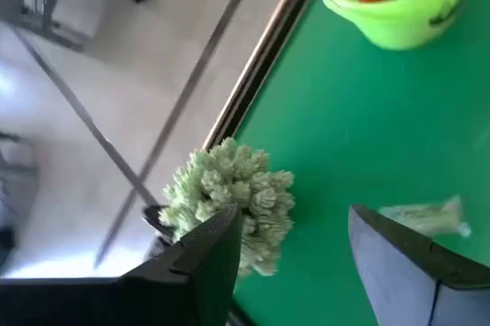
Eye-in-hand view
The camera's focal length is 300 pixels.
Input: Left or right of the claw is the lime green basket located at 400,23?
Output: Right
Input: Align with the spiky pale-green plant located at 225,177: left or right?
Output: Left
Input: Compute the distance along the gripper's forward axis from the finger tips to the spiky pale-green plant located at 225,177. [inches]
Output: Around 6.7 inches
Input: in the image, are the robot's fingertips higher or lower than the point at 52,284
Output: Higher
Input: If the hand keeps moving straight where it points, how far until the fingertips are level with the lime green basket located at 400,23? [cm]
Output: Around 18.8 centimetres
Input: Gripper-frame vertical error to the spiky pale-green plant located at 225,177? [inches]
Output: Down: 2.1 inches
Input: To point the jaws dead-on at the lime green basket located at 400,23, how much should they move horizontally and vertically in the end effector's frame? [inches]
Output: Right: 4.1 inches, up: 3.4 inches
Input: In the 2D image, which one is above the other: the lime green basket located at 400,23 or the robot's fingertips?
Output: The lime green basket located at 400,23
